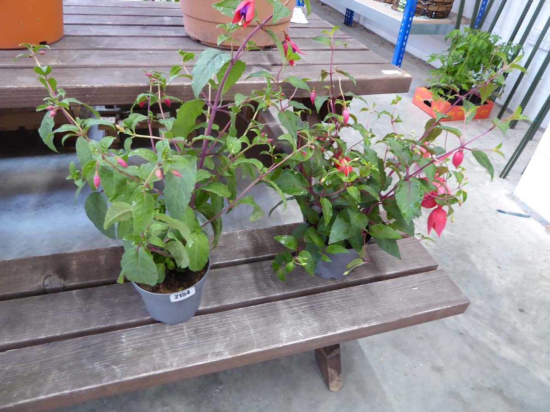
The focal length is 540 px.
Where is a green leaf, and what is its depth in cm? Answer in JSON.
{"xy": [179, 188], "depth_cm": 79.1}
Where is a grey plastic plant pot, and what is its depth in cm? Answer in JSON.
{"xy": [173, 302], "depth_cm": 94.3}
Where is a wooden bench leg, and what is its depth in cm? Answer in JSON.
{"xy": [330, 365], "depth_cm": 130.7}
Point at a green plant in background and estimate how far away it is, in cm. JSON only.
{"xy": [470, 63], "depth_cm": 257.5}
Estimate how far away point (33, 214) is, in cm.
176.7
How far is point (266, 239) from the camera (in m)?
1.198
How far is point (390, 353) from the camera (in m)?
1.437
